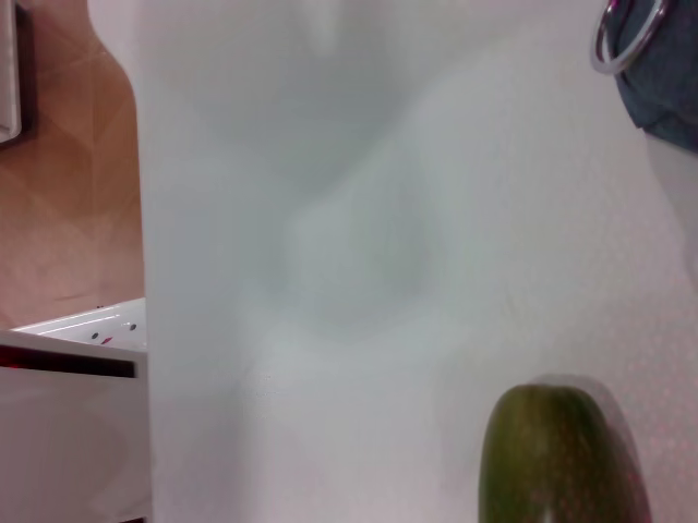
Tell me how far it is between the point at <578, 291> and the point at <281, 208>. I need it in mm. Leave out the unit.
129
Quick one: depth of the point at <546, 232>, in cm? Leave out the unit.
23.9
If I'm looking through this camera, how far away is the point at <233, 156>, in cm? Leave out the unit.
30.3
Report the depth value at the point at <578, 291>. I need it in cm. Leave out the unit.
23.2
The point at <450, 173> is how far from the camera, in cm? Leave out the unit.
25.9
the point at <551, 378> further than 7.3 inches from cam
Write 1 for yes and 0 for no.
1
